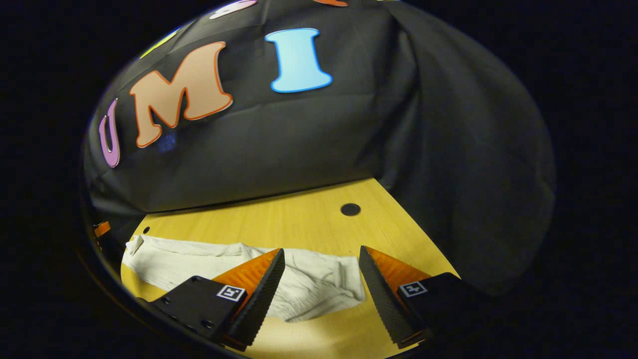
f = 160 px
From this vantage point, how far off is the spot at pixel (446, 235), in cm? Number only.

43.4

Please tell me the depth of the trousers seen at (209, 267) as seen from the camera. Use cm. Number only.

25.7

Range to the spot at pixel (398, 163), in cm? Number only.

53.5

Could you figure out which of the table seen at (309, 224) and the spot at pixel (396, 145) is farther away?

spot at pixel (396, 145)

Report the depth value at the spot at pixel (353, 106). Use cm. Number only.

39.8

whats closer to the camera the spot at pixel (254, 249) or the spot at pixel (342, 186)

spot at pixel (254, 249)

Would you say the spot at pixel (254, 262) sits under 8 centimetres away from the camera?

no

